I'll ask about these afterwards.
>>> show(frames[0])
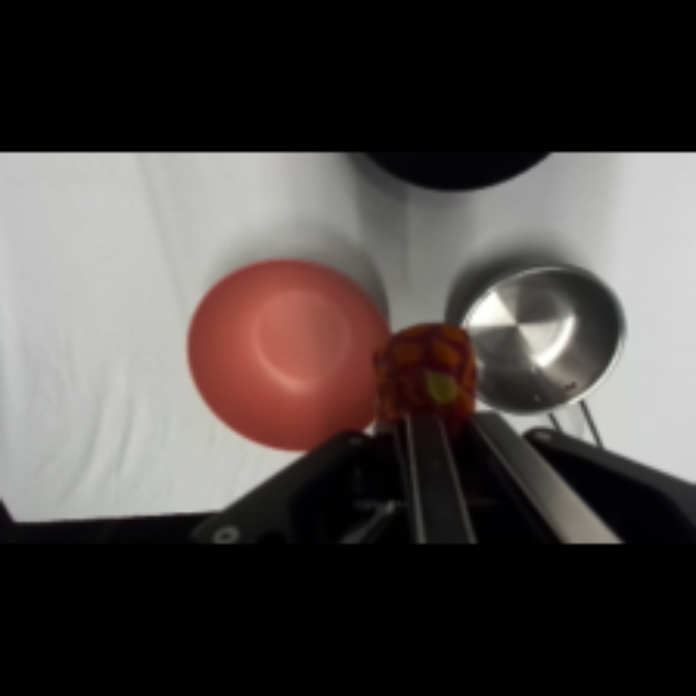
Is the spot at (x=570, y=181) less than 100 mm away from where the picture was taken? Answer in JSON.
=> {"result": false}
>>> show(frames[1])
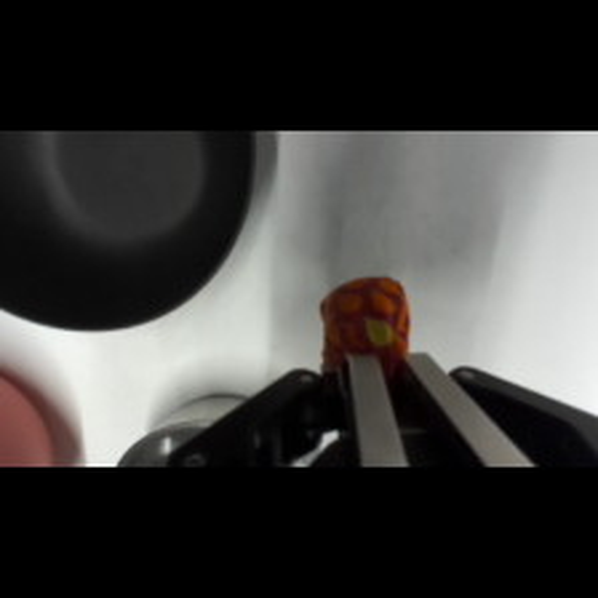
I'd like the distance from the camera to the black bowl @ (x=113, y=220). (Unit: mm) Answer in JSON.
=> {"result_mm": 198}
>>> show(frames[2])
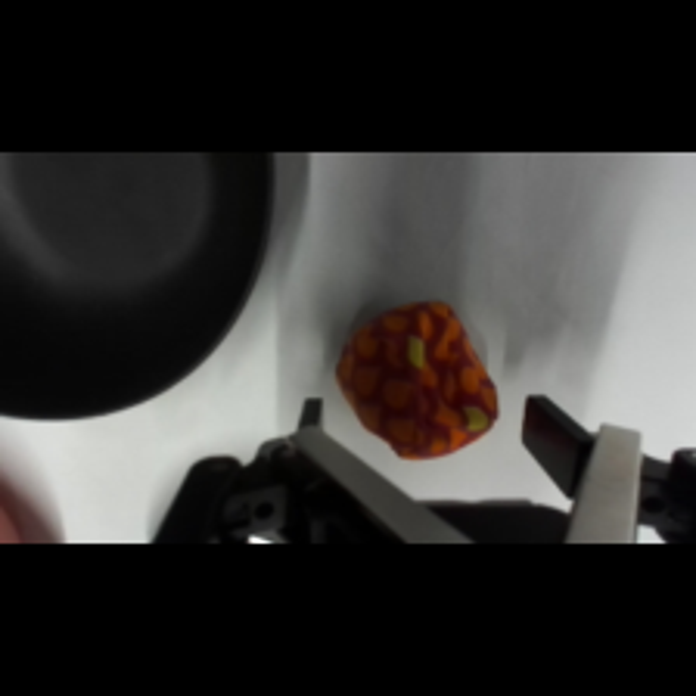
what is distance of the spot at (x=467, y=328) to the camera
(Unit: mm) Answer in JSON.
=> {"result_mm": 177}
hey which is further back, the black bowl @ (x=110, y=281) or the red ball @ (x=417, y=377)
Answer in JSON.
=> {"result": "black bowl"}
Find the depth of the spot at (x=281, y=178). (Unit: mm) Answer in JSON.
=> {"result_mm": 161}
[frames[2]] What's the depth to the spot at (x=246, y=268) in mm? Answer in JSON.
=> {"result_mm": 120}
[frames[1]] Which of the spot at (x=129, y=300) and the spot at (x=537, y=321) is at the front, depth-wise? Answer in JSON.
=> {"result": "spot at (x=129, y=300)"}
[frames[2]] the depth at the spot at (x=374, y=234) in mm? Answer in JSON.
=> {"result_mm": 167}
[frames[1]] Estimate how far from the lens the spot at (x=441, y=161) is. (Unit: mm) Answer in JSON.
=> {"result_mm": 183}
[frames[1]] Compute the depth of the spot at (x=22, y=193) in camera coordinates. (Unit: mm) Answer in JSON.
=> {"result_mm": 184}
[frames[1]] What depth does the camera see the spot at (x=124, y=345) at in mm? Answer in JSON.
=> {"result_mm": 223}
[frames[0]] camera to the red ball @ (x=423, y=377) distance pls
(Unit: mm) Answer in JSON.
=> {"result_mm": 126}
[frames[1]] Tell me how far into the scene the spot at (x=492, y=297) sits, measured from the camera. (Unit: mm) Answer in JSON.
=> {"result_mm": 203}
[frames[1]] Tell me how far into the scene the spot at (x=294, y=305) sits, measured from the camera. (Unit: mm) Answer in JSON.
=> {"result_mm": 210}
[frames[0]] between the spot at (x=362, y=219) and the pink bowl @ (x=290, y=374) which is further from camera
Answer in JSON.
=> {"result": "pink bowl @ (x=290, y=374)"}
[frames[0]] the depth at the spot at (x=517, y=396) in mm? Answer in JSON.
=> {"result_mm": 340}
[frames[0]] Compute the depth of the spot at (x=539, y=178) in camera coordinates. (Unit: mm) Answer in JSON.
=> {"result_mm": 298}
